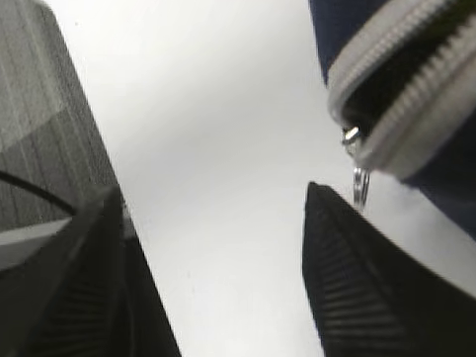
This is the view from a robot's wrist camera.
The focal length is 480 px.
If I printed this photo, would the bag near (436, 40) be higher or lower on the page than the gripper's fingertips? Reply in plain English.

In the photo, the bag near (436, 40) appears higher than the gripper's fingertips.

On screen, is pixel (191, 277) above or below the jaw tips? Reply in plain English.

Pixel (191, 277) appears below the jaw tips in the shot.

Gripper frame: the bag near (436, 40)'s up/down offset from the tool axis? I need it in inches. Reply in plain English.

Go 2.0 in up.

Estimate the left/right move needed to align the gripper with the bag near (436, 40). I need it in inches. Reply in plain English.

For the bag near (436, 40): 1.5 in right.

